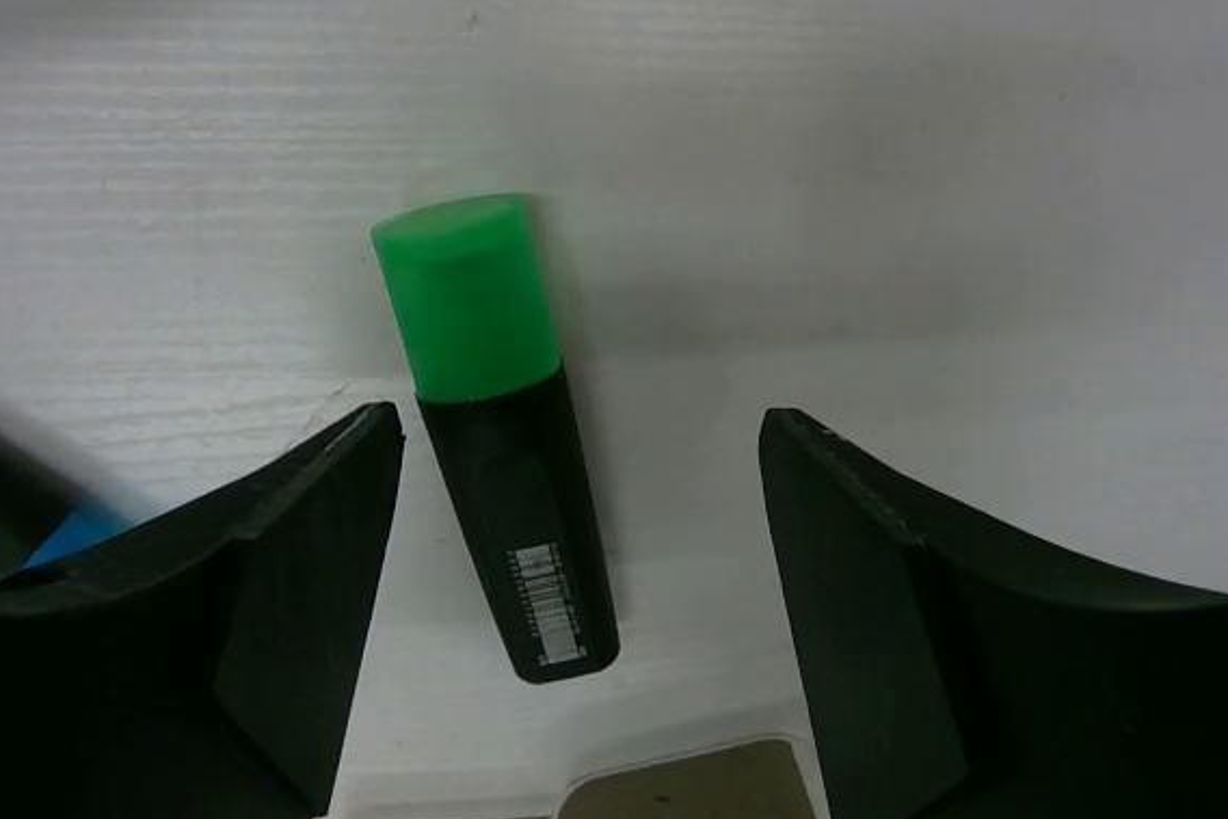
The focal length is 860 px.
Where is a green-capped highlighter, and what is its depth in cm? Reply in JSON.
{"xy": [461, 266], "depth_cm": 14.2}
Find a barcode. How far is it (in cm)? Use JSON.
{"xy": [543, 588], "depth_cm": 16.9}
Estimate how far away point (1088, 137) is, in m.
0.16
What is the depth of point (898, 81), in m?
0.15
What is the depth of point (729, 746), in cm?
20.6
